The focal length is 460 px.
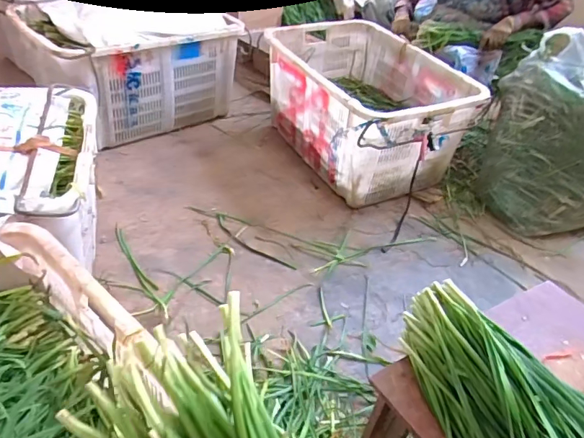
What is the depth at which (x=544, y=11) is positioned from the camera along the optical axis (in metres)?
1.594

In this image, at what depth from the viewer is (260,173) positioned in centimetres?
157.7

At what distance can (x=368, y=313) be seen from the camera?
3.794 feet

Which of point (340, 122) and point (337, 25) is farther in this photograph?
point (337, 25)

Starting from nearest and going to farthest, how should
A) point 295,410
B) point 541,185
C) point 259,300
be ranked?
point 295,410, point 259,300, point 541,185

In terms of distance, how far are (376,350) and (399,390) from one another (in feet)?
1.391

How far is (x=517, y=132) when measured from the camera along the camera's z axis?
1.398 metres

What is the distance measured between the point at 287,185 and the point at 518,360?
1.035m

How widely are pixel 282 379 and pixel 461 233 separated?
814 millimetres

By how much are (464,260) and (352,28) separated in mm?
1000

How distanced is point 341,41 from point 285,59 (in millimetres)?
384

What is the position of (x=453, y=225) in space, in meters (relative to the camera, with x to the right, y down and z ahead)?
(0.504, 0.021, 1.448)

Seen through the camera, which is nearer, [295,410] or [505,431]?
[505,431]

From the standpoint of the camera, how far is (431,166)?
149.5cm

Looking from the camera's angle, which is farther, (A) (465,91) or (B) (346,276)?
(A) (465,91)

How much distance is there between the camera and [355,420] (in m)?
0.859

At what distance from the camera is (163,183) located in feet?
4.829

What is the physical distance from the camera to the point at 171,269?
3.956 feet

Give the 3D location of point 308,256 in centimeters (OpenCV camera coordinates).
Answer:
(4.5, 10.4, 129.3)

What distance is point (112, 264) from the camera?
1.179m

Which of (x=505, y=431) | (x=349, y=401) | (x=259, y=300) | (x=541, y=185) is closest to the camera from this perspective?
(x=505, y=431)

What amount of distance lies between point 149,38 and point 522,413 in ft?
4.601

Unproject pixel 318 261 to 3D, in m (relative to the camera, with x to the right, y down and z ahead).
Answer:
(0.073, 0.116, 1.276)
